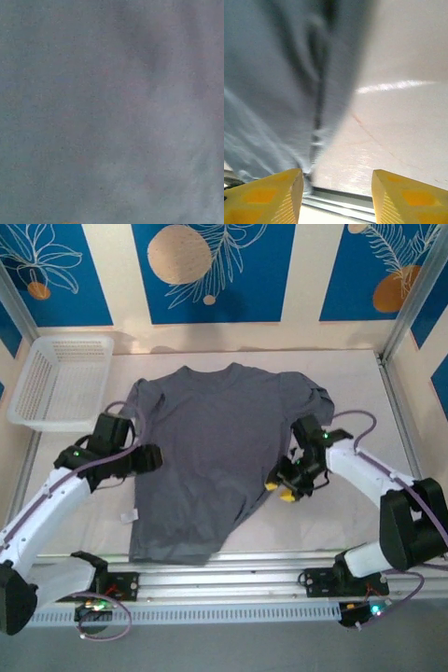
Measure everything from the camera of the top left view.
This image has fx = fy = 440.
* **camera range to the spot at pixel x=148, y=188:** 0.242 m.
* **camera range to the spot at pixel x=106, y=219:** 0.239 m.
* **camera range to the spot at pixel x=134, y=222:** 0.242 m.
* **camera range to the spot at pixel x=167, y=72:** 0.243 m.
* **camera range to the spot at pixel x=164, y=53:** 0.242 m.
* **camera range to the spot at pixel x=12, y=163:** 0.231 m.
